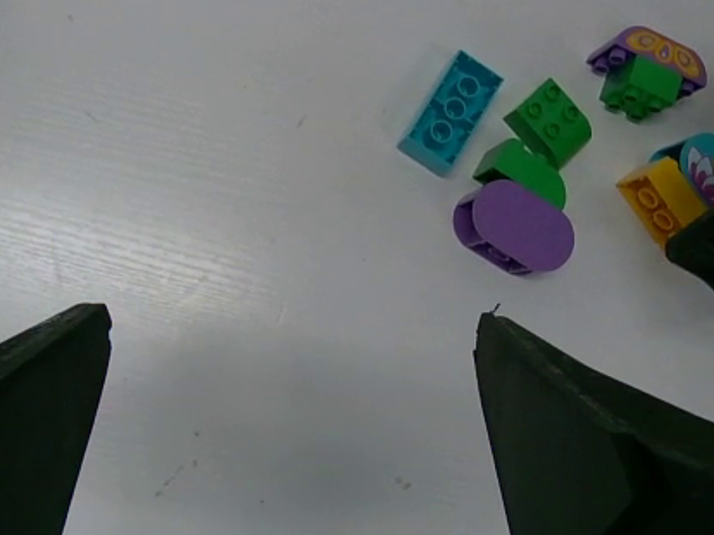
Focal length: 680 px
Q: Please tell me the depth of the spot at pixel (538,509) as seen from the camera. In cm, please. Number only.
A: 10.9
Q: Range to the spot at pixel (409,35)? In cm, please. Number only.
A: 40.6
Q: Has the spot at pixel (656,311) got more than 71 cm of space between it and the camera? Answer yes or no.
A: No.
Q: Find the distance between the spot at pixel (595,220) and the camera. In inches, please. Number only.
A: 16.6
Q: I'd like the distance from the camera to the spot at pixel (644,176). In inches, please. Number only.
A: 15.9
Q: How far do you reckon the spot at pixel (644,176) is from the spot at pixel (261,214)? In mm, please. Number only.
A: 224
